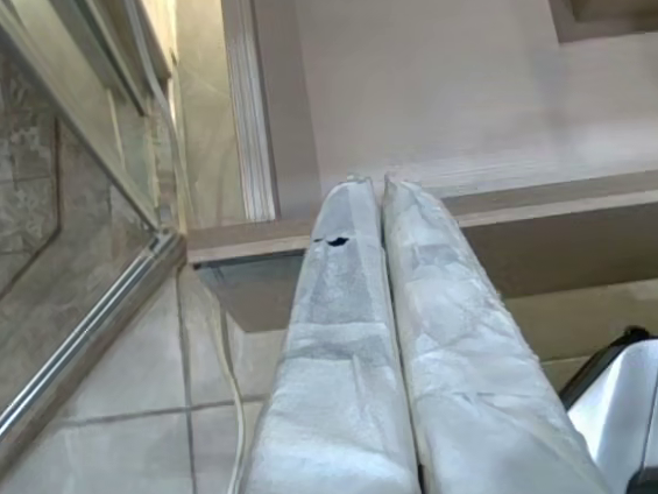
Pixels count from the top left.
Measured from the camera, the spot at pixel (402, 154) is 0.555m away.
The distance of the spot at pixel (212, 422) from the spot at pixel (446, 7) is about 0.443m.
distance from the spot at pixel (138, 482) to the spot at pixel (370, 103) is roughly 0.430m
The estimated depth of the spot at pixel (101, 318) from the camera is 0.729m.
